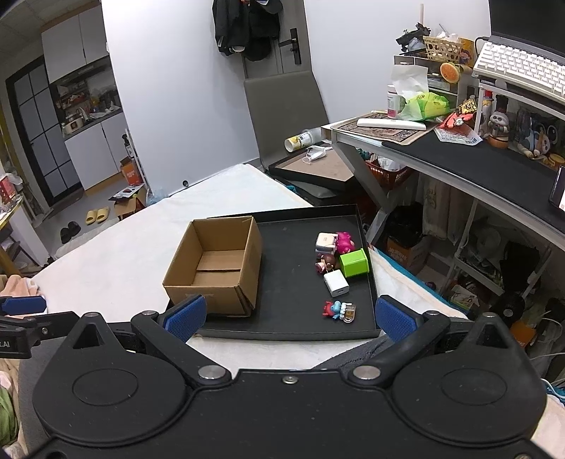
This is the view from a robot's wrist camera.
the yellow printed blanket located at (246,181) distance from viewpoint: Not found
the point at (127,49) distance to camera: 109.6 cm
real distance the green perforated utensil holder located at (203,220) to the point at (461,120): Not found
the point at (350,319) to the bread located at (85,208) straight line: No bread visible
